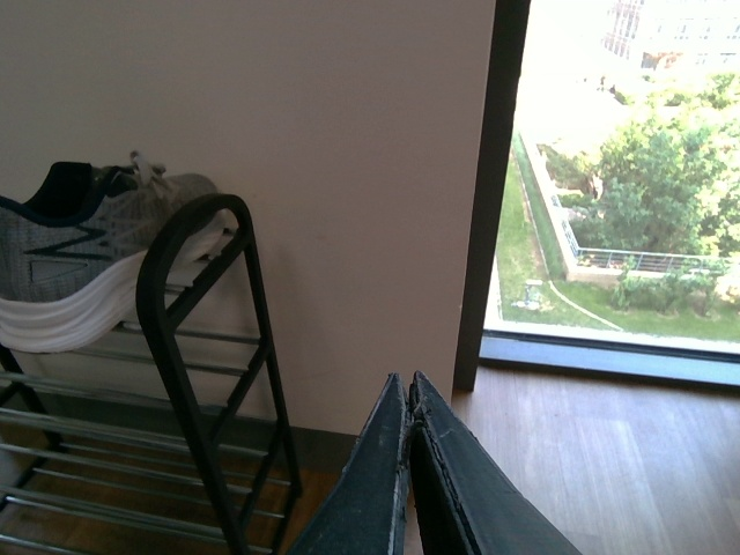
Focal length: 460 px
The estimated distance from the surface at (664, 500) to the surface at (278, 434) is 26.6 inches.
The actual distance between the surface at (720, 458) and the surface at (441, 317) is close to 27.0 inches.
In this image, the depth of the surface at (97, 306) is roughly 13.7 inches.
In camera coordinates, the surface at (597, 434) has a depth of 35.8 inches.
From where the picture was taken, the surface at (713, 322) is about 39.4 inches away.
Measured point to point, the surface at (597, 434) and the surface at (713, 322) are 15.1 inches apart.
The distance between the camera and the surface at (278, 434) comes out to 26.5 inches.
From the viewpoint of this photo, the surface at (720, 458) is 33.8 inches away.
